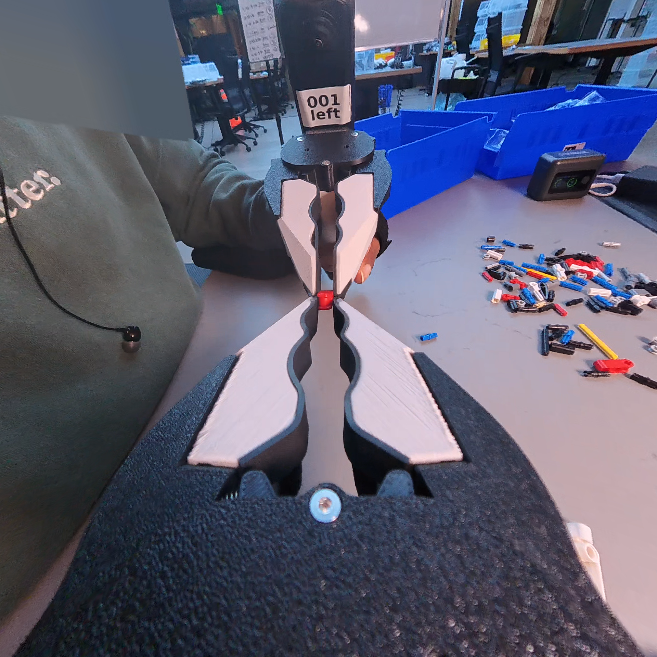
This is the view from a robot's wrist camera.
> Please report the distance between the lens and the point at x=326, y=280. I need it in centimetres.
around 34.5 cm
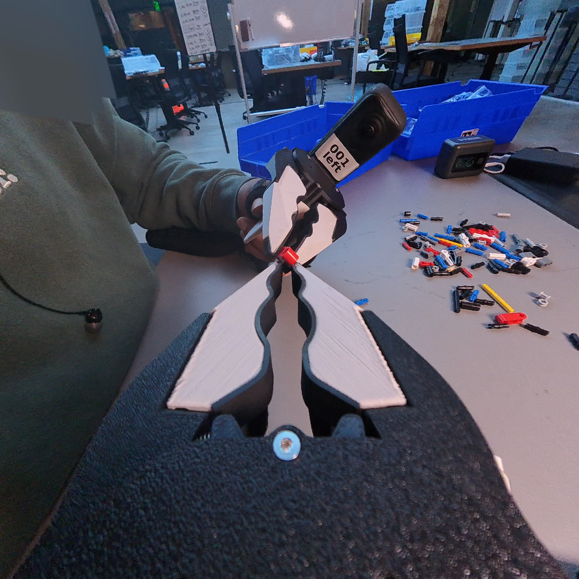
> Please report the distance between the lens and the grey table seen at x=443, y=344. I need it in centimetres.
around 22.4 cm
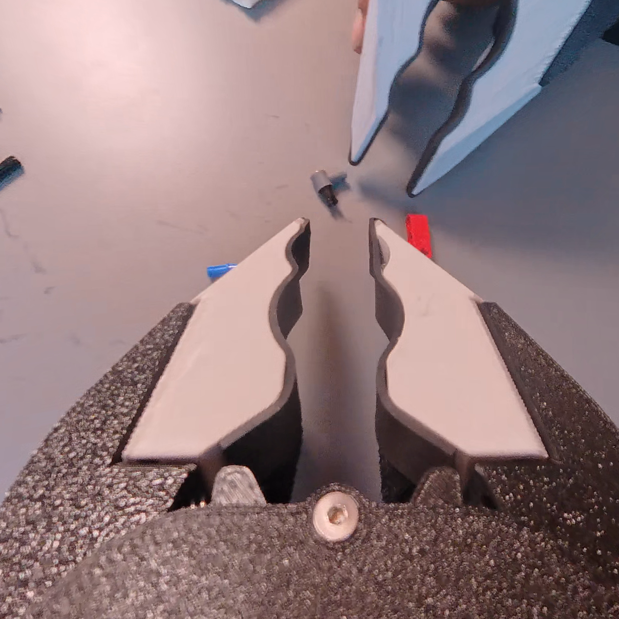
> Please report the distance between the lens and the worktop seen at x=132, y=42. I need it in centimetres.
around 18.1 cm
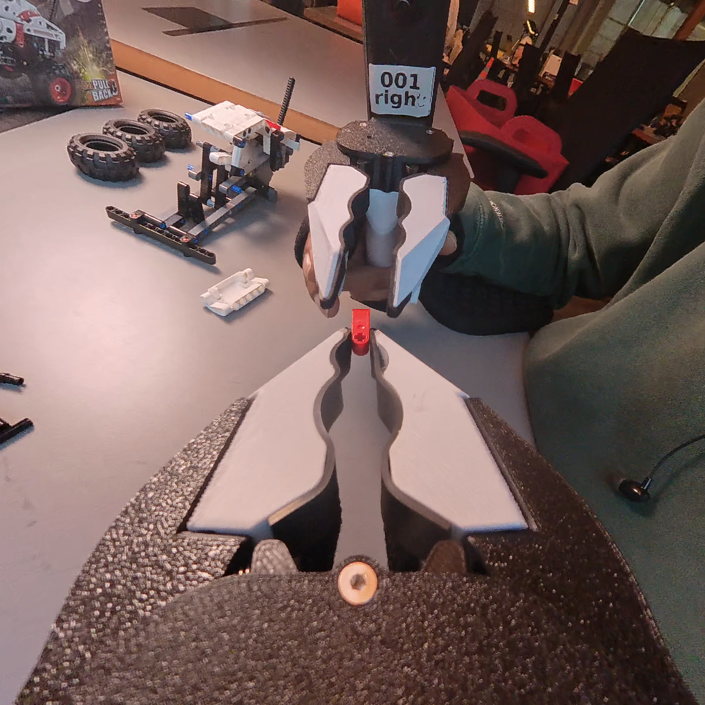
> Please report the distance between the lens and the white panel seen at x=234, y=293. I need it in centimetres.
around 29.6 cm
